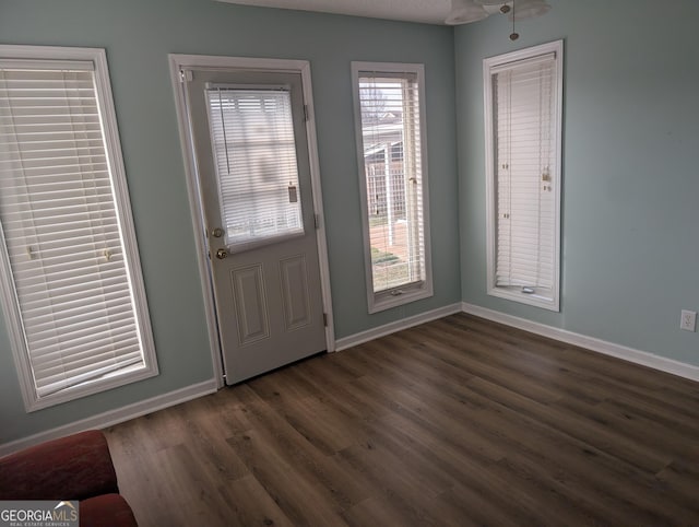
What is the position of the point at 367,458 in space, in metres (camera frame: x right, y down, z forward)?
(0.09, 1.01, 2.46)

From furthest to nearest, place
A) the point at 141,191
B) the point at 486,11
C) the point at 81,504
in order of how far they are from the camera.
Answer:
1. the point at 141,191
2. the point at 486,11
3. the point at 81,504

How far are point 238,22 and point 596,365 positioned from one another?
333 centimetres

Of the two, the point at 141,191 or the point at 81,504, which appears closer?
the point at 81,504

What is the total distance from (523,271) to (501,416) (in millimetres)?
1530

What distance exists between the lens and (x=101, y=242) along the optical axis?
281cm

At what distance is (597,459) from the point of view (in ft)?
7.59

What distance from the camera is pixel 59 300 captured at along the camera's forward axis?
2721 mm

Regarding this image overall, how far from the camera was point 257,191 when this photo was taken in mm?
3283

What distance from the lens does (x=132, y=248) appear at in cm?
288

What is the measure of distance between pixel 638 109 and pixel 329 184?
6.90ft

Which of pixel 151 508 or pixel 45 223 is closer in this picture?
pixel 151 508

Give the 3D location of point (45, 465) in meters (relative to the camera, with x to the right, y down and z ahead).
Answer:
(-1.09, 0.72, 1.69)

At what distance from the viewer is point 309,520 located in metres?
2.06

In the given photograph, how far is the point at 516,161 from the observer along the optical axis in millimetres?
3799

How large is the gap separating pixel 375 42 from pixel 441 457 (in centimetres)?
301

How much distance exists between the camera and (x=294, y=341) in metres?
3.60

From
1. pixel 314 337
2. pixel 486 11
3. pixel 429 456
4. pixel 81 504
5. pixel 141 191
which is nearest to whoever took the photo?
pixel 81 504

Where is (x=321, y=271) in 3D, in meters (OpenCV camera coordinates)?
(-0.22, 0.06, 3.68)

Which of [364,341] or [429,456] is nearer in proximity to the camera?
[429,456]

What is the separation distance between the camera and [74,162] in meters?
2.68

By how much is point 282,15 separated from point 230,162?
3.54ft

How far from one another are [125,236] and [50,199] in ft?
1.40
